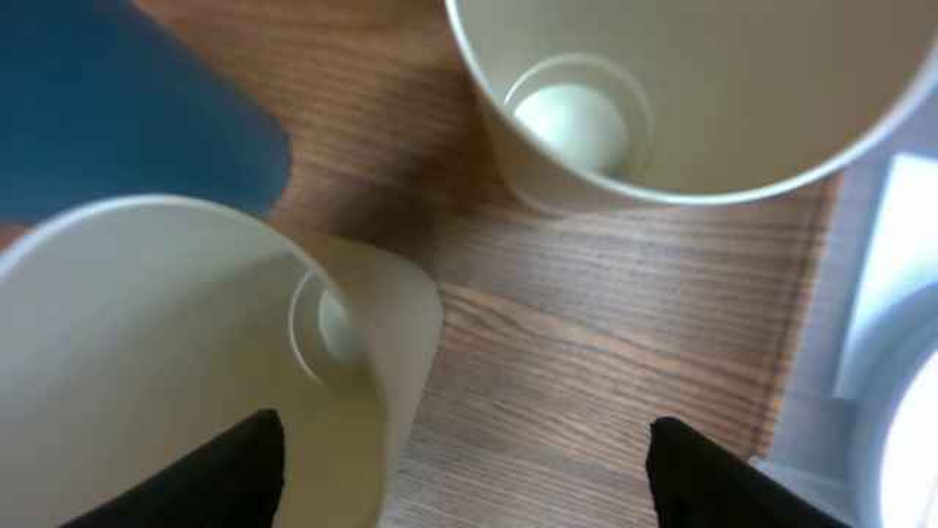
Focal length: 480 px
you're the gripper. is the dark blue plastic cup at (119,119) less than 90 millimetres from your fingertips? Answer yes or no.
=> no
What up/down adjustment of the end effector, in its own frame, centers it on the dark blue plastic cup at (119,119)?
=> up: 51 millimetres
